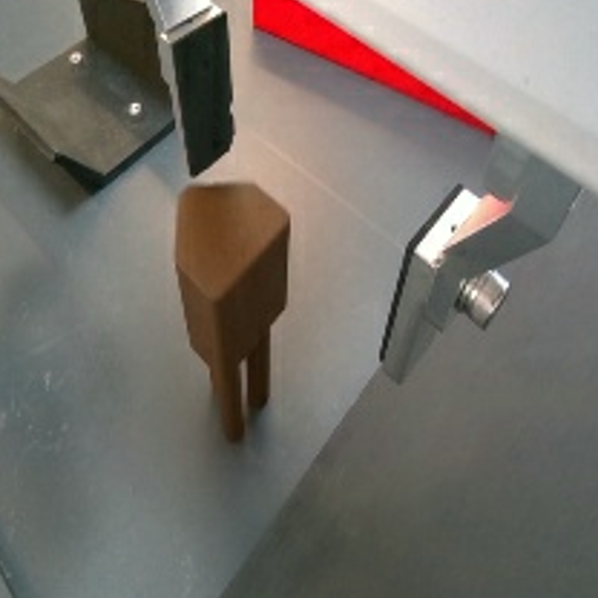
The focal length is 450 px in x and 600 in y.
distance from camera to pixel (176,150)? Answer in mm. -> 328
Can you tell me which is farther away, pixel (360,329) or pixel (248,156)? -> pixel (248,156)
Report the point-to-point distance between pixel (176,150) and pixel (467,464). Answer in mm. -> 258
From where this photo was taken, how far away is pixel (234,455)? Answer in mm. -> 225
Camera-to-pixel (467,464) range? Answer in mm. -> 158
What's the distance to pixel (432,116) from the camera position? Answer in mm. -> 362
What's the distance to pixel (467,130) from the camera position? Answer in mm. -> 356
